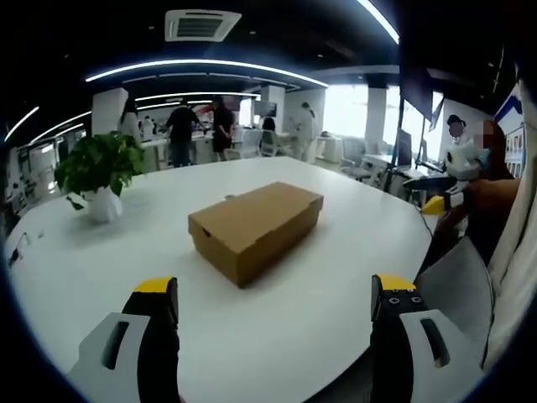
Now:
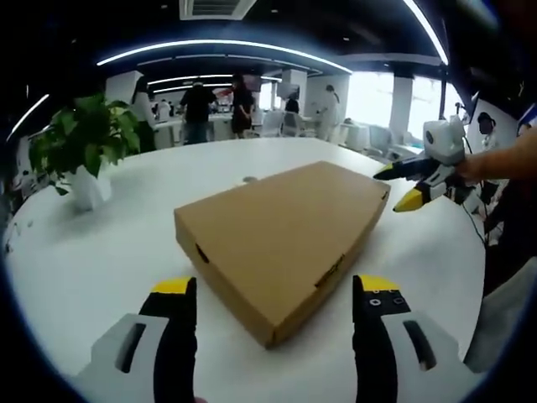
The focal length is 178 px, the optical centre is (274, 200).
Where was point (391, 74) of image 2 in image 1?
[365, 85]
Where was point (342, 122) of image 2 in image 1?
[319, 135]
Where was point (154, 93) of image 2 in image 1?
[138, 110]
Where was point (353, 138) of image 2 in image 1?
[330, 150]
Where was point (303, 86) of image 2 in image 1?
[280, 102]
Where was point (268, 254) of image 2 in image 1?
[235, 232]
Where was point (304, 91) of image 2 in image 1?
[282, 107]
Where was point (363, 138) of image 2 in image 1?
[339, 149]
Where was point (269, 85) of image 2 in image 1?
[249, 101]
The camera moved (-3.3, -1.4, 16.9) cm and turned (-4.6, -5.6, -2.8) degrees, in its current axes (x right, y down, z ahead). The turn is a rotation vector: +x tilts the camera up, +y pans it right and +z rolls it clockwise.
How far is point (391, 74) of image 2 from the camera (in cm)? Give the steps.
Match in image 1: (365, 85)
Lens distortion: too large to triangulate
Estimated depth ≈ 315.2 cm
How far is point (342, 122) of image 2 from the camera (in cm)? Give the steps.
Match in image 1: (319, 135)
Lens distortion: too large to triangulate
Estimated depth ≈ 445.6 cm
